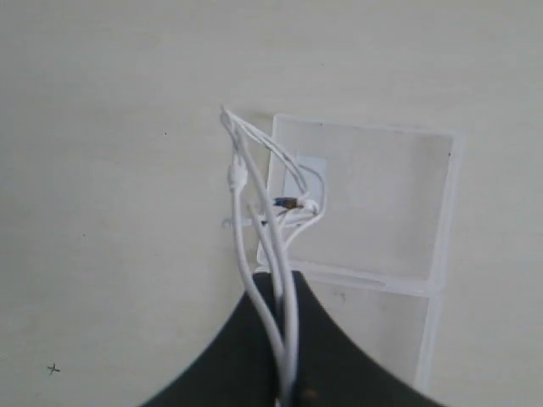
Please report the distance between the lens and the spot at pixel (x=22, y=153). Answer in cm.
29.9 cm or so.
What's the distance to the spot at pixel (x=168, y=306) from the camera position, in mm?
That's 286 mm.
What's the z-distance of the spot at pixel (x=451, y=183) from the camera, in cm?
25.2 cm.
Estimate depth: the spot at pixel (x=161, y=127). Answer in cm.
The camera is 28.1 cm from the spot at pixel (x=161, y=127).
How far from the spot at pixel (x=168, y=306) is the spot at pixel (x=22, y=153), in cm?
I'd say 15.0 cm.
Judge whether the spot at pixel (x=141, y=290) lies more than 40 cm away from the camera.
No.
